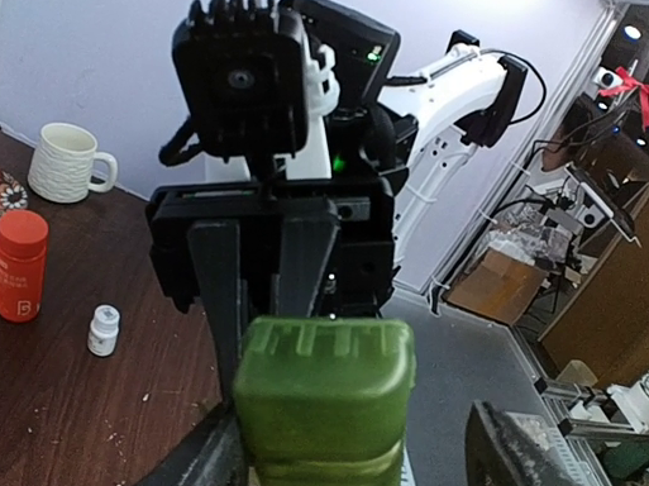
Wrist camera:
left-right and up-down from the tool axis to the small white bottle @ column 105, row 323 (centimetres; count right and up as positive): -24.2, -16.3
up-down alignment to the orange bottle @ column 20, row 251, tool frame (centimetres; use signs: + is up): -7.5
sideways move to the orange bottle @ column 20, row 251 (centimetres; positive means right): -30.0
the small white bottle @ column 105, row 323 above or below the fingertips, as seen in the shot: above
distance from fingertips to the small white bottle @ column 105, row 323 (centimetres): 35.8
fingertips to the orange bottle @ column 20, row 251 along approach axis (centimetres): 18.9
